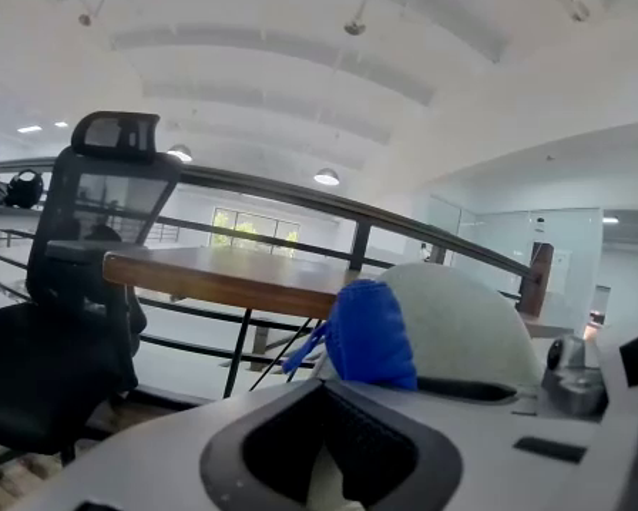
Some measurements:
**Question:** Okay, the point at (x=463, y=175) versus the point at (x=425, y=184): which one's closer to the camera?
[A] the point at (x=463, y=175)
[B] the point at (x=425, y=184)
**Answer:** [A] the point at (x=463, y=175)

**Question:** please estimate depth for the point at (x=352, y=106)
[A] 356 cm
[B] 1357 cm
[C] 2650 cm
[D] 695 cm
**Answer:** [A] 356 cm

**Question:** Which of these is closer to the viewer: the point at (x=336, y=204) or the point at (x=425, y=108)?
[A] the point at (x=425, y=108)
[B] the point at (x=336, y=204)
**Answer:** [B] the point at (x=336, y=204)

